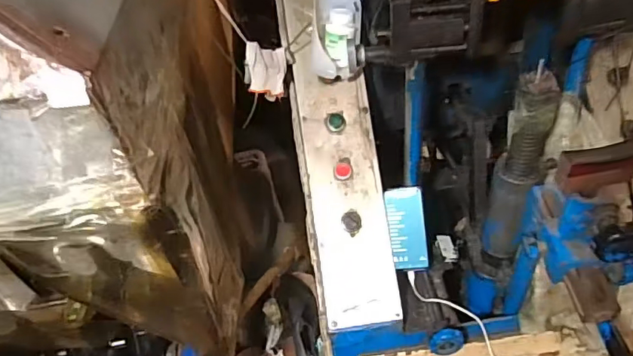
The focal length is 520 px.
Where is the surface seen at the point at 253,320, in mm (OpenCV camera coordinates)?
(-150, 342, 1234)

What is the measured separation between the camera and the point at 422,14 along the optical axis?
695 mm

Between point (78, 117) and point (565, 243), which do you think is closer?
point (78, 117)

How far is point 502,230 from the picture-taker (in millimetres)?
850

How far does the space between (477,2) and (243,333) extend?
0.892m

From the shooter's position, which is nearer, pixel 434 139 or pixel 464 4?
pixel 464 4

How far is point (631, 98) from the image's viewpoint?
2.905ft

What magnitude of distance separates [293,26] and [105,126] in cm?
57.2

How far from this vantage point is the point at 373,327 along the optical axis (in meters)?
0.855

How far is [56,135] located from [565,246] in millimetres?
571

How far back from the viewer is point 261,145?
2.130 m

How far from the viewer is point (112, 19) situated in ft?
1.776

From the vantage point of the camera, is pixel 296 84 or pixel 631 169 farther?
pixel 296 84

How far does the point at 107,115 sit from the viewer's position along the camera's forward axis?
18.86 inches

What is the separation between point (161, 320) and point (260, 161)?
1.042 metres

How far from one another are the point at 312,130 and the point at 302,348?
1.646ft

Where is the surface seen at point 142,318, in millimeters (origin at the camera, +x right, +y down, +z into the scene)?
(-264, 215, 791)

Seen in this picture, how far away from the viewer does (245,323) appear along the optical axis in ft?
4.016

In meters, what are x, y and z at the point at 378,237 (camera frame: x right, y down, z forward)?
(0.107, 0.104, 0.882)

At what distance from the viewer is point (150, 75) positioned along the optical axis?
62.1 cm

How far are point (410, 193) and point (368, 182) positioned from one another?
0.090m

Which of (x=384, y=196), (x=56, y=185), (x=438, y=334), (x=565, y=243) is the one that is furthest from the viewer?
(x=384, y=196)

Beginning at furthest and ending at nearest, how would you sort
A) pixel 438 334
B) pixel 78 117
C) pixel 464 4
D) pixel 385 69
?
pixel 385 69
pixel 438 334
pixel 464 4
pixel 78 117
